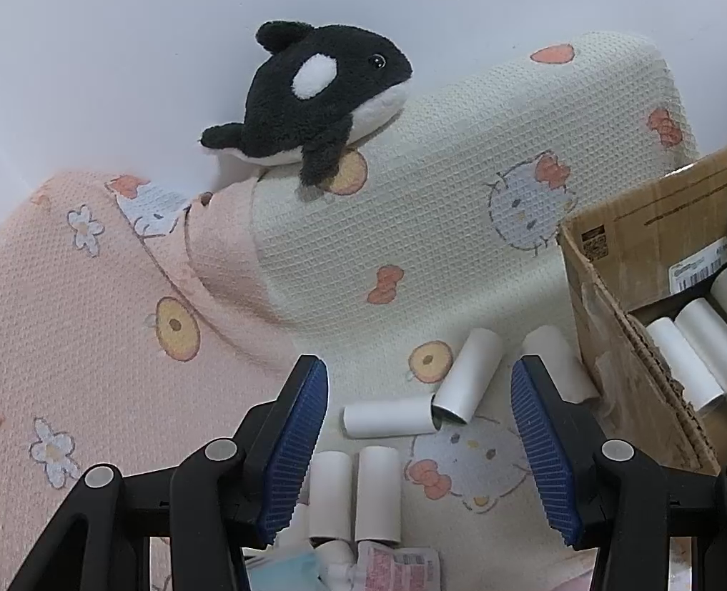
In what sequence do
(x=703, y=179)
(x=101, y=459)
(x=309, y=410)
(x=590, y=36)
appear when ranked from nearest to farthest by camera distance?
(x=309, y=410) → (x=703, y=179) → (x=101, y=459) → (x=590, y=36)

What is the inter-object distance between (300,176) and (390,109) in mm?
108

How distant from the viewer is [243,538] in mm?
70

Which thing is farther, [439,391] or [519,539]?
[439,391]

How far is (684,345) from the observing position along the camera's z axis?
315 millimetres

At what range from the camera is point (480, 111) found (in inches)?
15.41

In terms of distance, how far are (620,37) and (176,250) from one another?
551 mm

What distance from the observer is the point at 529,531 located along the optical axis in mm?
331

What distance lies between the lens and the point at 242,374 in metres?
0.51

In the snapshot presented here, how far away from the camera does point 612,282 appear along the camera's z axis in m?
0.32

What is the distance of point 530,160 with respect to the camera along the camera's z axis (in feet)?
1.38

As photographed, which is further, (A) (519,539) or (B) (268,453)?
(A) (519,539)

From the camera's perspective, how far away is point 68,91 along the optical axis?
419 millimetres

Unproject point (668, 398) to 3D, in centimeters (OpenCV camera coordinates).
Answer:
(15.0, 5.6, 17.7)

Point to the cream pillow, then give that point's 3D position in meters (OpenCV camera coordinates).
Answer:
(471, 177), at (0.109, -0.121, 0.428)

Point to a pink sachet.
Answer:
(396, 579)

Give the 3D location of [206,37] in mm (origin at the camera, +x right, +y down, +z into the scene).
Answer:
(-190, -285, 416)

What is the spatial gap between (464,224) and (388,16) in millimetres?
256

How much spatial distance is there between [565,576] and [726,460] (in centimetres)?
16.8
